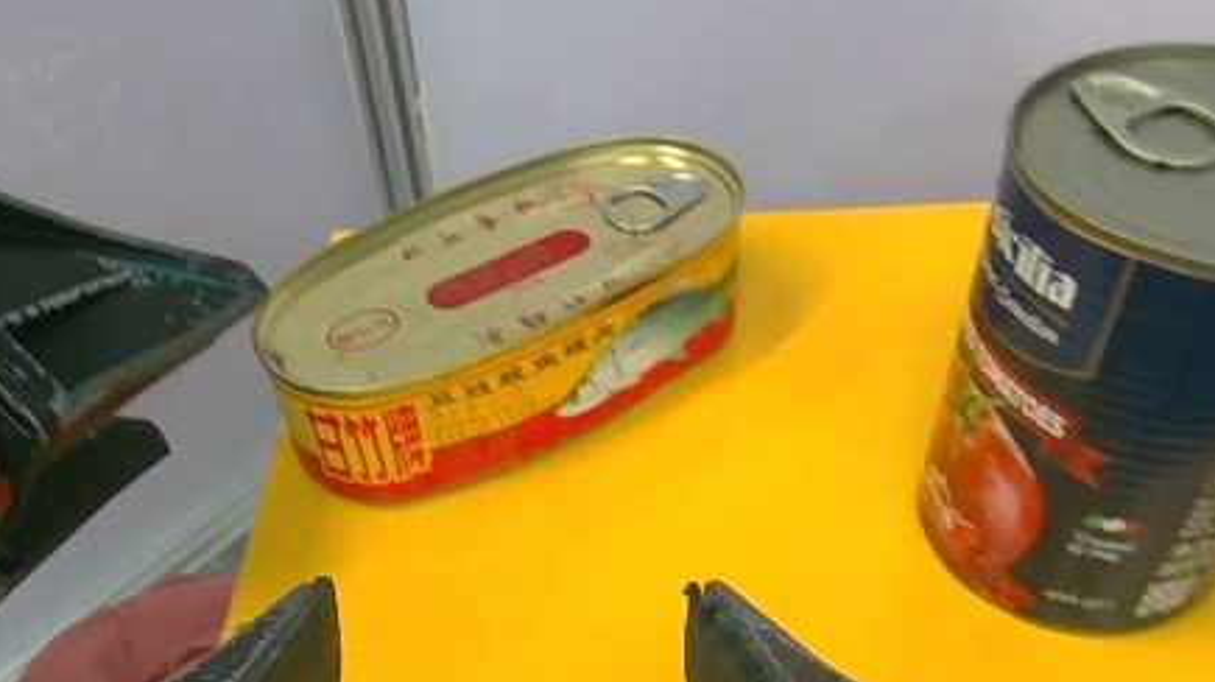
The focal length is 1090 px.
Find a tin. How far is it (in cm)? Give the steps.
Position in the image: (481, 328)
Edge pixels: (280, 404), (739, 228)
Span in the image = √((739 − 280)² + (404 − 228)²) = 492 px
Actual span ≈ 13.3 cm
Depth = focal length × actual span / span in the image = 1090 × 13.3 / 492 = 29.5 cm
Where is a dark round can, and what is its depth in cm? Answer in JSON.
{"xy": [1202, 244], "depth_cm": 18.2}
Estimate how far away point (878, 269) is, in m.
0.348
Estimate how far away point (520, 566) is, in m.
0.283
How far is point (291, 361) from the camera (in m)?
0.282
